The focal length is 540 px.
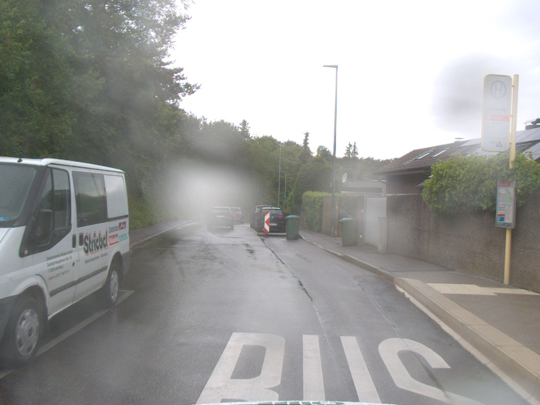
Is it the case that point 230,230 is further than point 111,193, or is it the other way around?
point 230,230

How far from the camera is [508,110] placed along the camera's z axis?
32.2 feet

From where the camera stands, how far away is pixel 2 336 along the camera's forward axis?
15.0ft

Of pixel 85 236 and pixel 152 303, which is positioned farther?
pixel 152 303

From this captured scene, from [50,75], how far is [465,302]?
29.4 ft

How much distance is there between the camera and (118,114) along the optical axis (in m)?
22.3

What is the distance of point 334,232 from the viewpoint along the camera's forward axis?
2632 centimetres

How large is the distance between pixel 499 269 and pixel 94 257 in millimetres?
7734

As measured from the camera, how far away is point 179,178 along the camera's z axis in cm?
5686

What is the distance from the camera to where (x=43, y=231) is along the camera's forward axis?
201 inches

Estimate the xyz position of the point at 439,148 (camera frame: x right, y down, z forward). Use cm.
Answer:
(1195, -363, 3827)

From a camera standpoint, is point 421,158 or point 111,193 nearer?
point 111,193

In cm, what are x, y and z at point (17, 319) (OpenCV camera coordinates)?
(-223, 98, 483)

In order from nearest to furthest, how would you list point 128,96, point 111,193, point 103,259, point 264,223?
point 103,259
point 111,193
point 128,96
point 264,223

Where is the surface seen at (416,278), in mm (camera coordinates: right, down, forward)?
(2782, 1383, 10340)

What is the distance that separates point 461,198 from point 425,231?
9.83 ft

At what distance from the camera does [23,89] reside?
1093 centimetres

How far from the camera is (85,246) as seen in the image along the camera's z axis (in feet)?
21.2

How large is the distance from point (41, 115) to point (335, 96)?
56.2ft

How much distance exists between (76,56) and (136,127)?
1181 centimetres

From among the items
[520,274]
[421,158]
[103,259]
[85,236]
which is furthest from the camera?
[421,158]

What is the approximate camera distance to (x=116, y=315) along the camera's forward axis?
295 inches

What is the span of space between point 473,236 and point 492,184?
1700 millimetres
